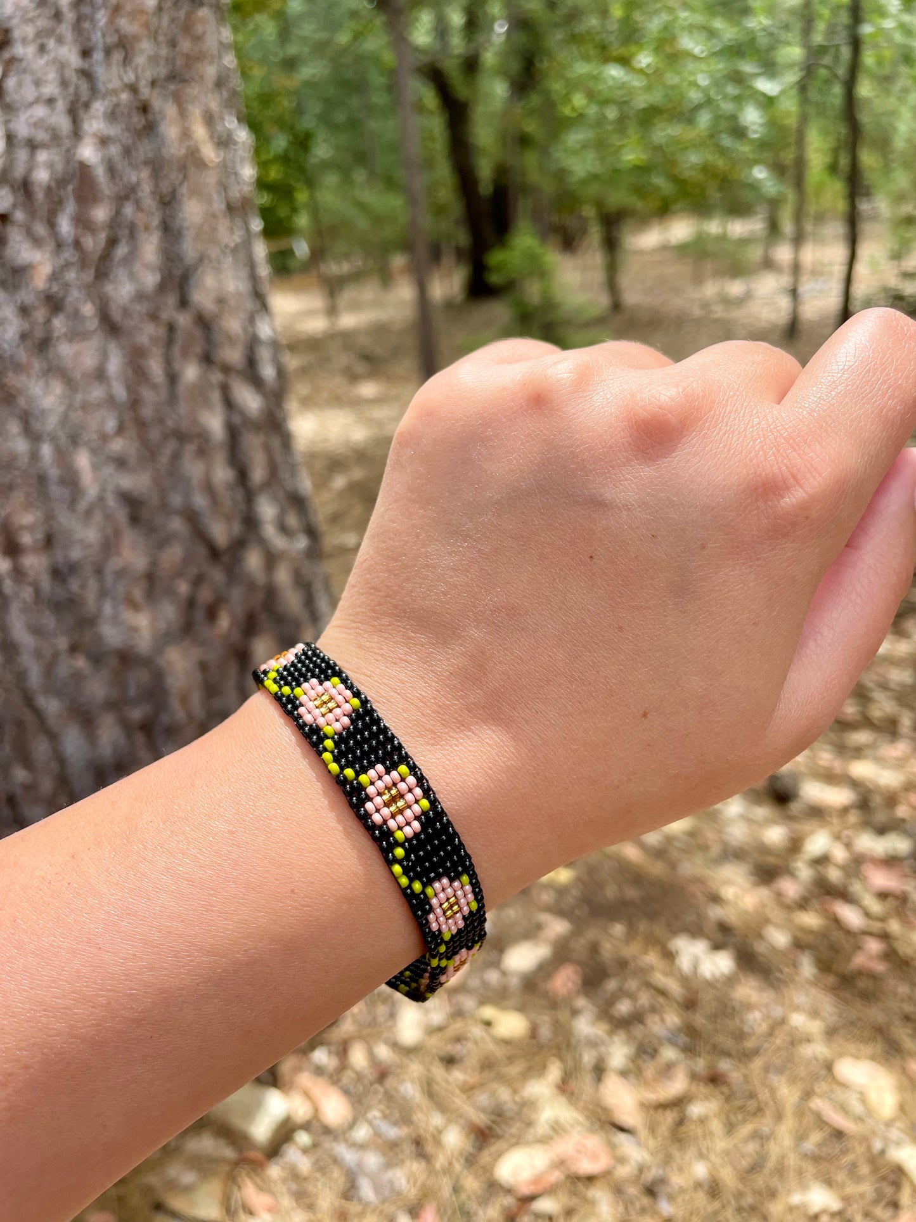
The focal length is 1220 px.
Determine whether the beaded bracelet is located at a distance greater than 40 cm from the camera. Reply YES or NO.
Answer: NO.
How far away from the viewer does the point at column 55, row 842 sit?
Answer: Around 18.9 cm.
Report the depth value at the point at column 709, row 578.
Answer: Around 18.9 cm.
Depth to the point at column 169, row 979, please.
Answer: Around 18.1 cm.
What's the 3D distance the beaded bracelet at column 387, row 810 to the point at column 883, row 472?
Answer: Around 9.3 cm.
